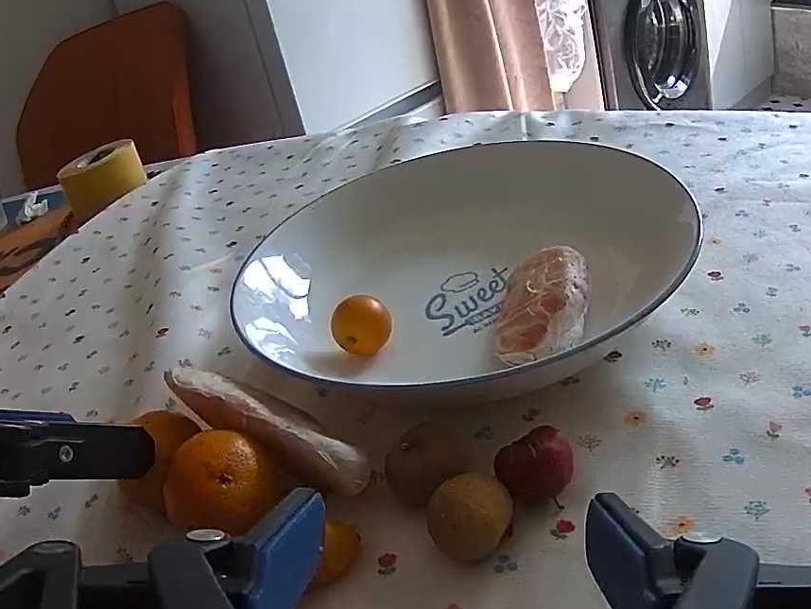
If the arm slides the small red fruit @ (535, 462) to the right in the image, does that move it toward or away from the yellow tape roll?
(A) away from
(B) toward
A
Which of the yellow tape roll or the wrapped pomelo wedge sits with a smaller gap to the image's lower border?
(A) the yellow tape roll
(B) the wrapped pomelo wedge
B
Printing this photo line by line beginning at the top, would the wrapped pomelo wedge start printing later than the yellow tape roll?
(A) yes
(B) no
A
Sweeping sideways from the photo's centre, which direction gets you to the edge without ever passing the yellow tape roll, right or left?
(A) right
(B) left
A
Which wording, closer to or farther from, turns 'the wrapped pomelo wedge is ___ the lens than the yellow tape roll' into a correct statement?
(A) farther from
(B) closer to
B
